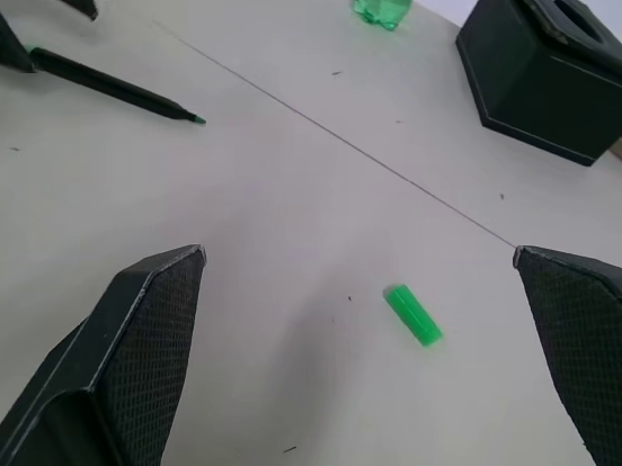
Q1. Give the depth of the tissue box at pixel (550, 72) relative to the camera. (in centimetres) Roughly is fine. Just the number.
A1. 39

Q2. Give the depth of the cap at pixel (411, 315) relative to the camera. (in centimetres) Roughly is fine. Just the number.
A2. 22

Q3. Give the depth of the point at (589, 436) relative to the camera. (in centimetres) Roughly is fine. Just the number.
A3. 8

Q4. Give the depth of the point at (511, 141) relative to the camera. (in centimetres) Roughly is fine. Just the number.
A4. 44

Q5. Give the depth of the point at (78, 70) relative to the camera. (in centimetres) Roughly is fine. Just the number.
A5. 24

